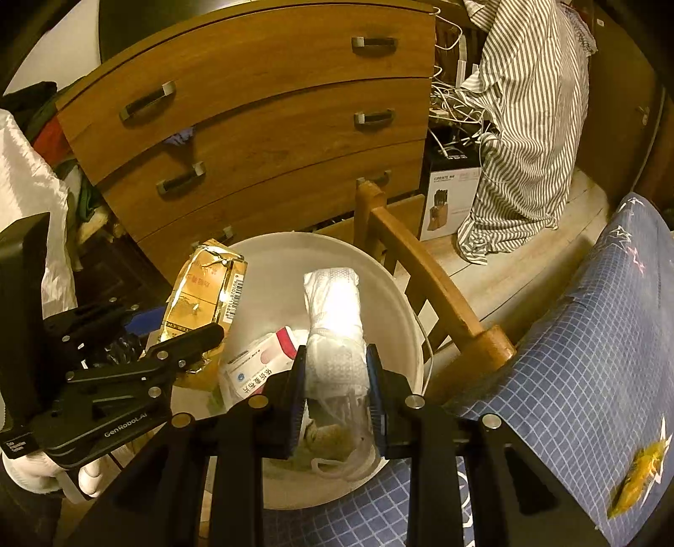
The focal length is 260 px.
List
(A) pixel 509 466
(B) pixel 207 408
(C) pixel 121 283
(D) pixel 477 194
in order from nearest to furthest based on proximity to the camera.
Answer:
(A) pixel 509 466, (B) pixel 207 408, (C) pixel 121 283, (D) pixel 477 194

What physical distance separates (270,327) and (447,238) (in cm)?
81.2

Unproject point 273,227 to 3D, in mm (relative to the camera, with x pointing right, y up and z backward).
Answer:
(-151, 148, -606)

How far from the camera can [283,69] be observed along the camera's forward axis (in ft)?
1.056

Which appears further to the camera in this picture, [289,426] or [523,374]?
[523,374]

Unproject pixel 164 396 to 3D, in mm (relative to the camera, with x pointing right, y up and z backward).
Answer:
(-79, -50, -93)

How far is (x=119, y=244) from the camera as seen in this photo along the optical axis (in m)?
0.455

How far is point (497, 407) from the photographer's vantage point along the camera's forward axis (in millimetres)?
175

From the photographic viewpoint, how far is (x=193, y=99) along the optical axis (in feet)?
0.958

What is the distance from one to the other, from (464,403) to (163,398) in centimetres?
22.9

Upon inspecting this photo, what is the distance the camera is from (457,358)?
0.206 metres

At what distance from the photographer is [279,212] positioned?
0.580 meters

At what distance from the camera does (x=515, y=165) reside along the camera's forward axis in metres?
0.656

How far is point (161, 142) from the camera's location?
1.057 ft

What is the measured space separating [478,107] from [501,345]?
82.8 centimetres

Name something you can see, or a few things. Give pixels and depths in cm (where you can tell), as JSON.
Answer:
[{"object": "rolled white tissue wad", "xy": [335, 320], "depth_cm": 11.6}, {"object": "bin", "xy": [405, 303], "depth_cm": 19.7}, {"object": "wooden bed frame rail", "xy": [430, 278], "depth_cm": 22.9}, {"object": "striped shirt", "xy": [527, 126], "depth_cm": 61.0}, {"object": "yellow wrapper", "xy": [640, 476]}, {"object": "blue patterned bedsheet", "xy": [590, 337]}]

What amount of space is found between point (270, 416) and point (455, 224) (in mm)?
957

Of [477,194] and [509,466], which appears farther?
[477,194]
